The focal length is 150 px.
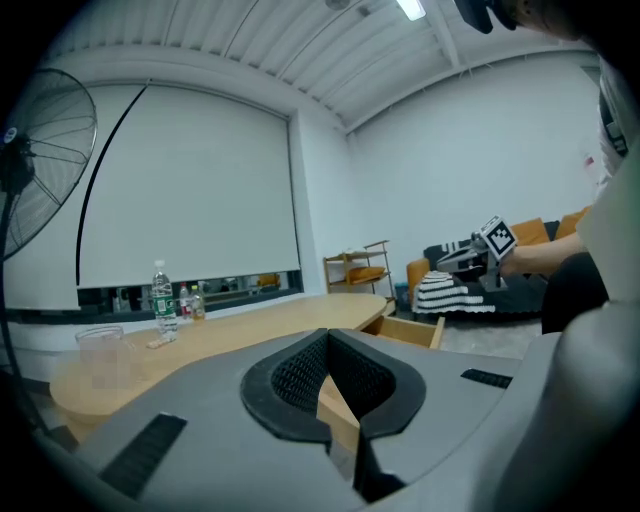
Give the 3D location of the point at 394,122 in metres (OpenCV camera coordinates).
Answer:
(0.977, -1.868, 1.604)

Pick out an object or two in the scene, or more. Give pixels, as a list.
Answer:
- open drawer (411, 330)

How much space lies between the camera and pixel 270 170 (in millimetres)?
1322

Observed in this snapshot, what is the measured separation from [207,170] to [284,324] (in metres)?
1.278

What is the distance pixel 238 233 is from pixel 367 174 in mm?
1858

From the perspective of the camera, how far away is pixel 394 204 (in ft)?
5.775

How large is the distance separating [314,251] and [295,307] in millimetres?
701

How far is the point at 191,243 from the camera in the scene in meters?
0.817

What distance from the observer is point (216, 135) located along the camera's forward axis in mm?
960

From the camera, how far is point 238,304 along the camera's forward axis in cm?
108.4

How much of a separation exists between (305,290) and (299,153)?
1.405 metres

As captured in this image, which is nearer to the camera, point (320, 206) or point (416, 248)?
point (320, 206)

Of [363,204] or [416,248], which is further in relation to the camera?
[363,204]

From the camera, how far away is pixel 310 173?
55.06 inches

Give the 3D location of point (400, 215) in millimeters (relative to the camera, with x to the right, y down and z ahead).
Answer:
(931, -491, 1719)

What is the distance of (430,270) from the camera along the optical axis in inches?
55.07

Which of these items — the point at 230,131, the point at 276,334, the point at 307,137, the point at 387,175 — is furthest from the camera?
the point at 387,175

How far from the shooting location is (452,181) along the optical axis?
1.262m
